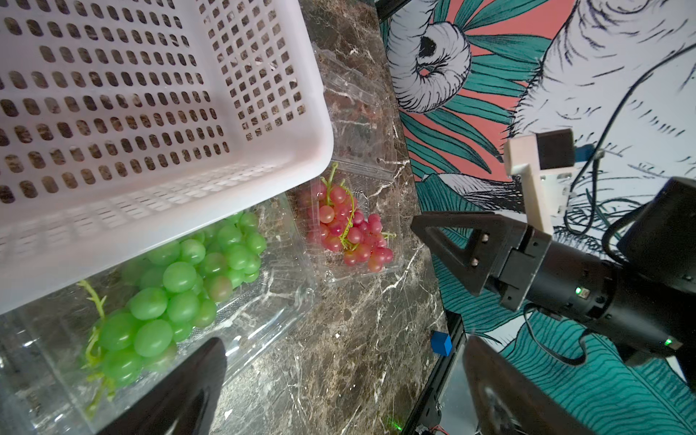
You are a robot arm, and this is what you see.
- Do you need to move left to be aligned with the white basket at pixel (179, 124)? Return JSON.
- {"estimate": true}
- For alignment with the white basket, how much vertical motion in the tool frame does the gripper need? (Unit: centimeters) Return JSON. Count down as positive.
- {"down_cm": -5.4}
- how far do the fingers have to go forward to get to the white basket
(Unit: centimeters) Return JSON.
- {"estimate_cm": 16.9}
